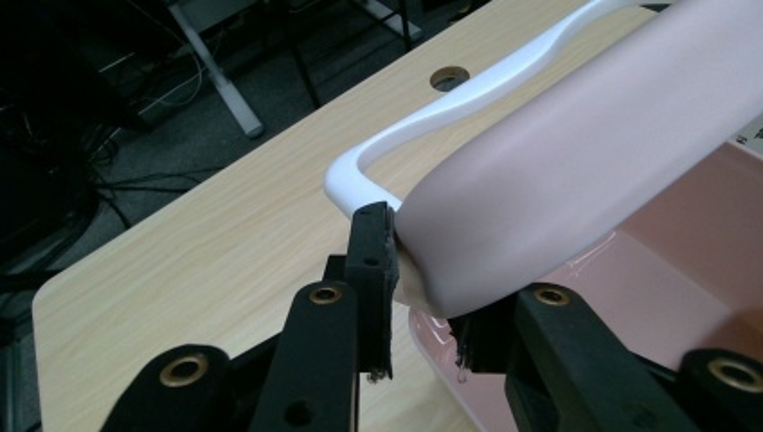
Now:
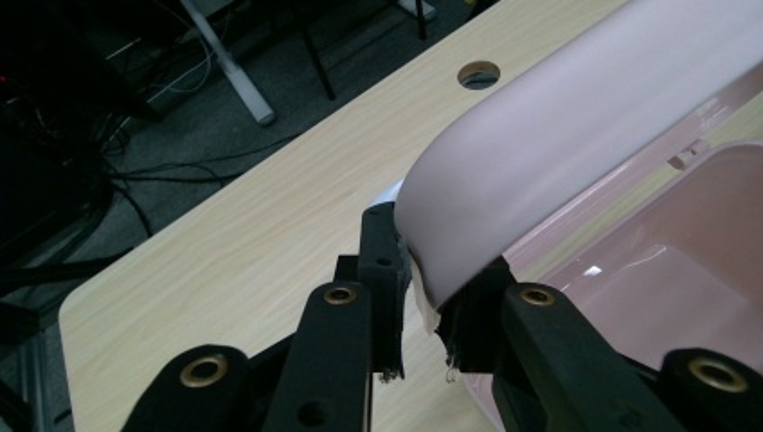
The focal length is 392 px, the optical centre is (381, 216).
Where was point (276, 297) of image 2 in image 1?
[248, 283]
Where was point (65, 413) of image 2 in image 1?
[37, 423]
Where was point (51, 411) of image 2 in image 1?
[21, 423]
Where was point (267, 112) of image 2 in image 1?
[255, 125]
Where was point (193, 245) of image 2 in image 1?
[171, 235]
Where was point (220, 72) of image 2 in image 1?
[211, 87]
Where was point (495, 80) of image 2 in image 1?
[464, 81]
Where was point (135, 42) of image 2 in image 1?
[128, 56]
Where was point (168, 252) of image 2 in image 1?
[145, 243]
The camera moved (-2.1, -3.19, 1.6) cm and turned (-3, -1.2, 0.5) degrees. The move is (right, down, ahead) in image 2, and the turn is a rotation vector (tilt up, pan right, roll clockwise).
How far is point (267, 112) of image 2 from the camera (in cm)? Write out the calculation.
Match in image 1: (255, 125)
Lens distortion: small
Corrected for the turn = (255, 125) rotated by (3, 1.2, -0.5) degrees = (261, 105)
Shift in y = 105 - 112 = -7 px, too small to triangulate
Depth ≈ 143.3 cm
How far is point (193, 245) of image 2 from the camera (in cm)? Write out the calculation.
Match in image 1: (171, 235)
Lens distortion: small
Corrected for the turn = (171, 235) rotated by (3, 1.2, -0.5) degrees = (182, 216)
Shift in y = 216 - 245 = -29 px
Pixels from centre = 216 - 216 = 0 px
Depth = (focal length × move down - pixels from centre × move ahead) / shift = (392 × (-3.19) - 0 × 1.6) / (-29) = (-1250.48 - 0) / (-29) = -1250.48 / (-29) = 43.1 cm
